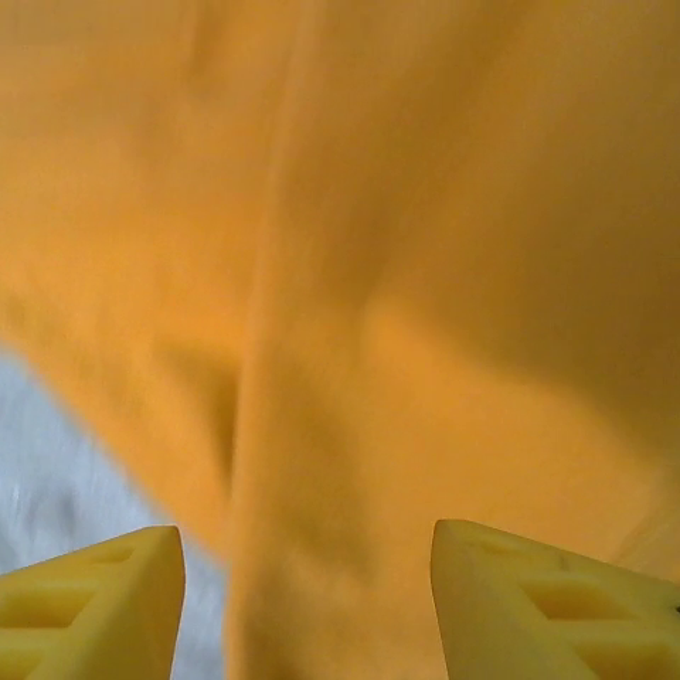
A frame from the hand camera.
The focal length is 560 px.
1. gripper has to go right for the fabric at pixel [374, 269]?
yes
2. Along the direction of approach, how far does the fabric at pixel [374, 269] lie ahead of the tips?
9.9 cm
